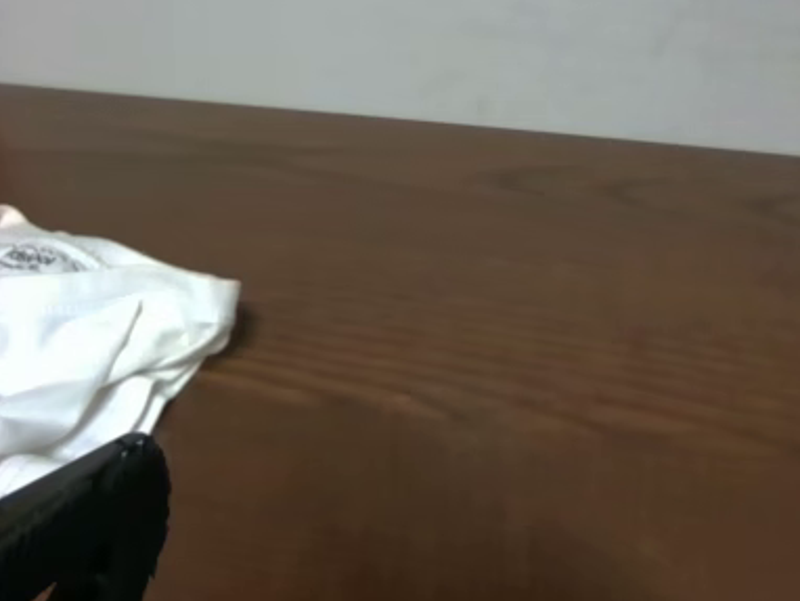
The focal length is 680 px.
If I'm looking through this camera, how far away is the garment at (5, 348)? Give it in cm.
It's roughly 29.7cm from the lens.
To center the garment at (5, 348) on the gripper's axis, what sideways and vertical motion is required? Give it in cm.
You'd move 21.0cm to the left and 10.5cm down.
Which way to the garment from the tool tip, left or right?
Left.
